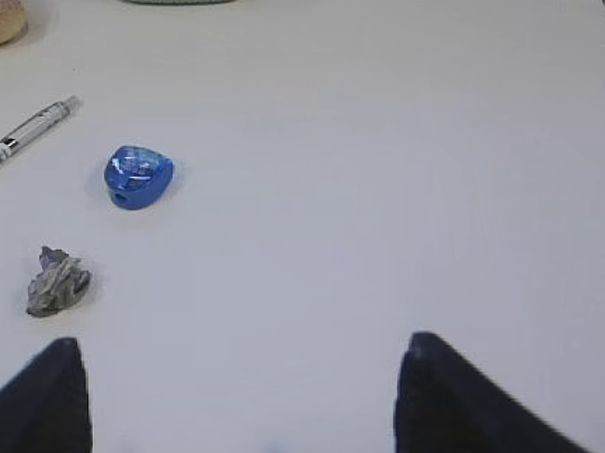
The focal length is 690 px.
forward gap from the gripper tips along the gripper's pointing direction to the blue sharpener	29 cm
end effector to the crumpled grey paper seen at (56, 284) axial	22 cm
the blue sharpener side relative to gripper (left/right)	left
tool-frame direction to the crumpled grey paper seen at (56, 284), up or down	down
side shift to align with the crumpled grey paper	left: 9 cm
